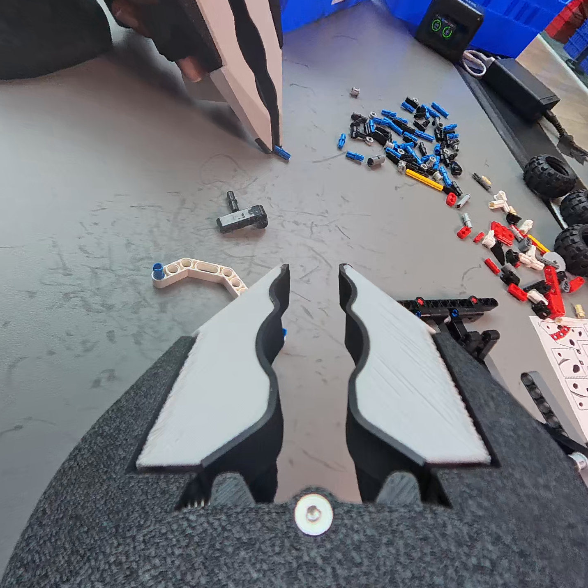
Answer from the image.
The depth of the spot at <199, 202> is 224 mm.
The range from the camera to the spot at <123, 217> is 202 mm.
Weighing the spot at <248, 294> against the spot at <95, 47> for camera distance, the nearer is the spot at <248, 294>.
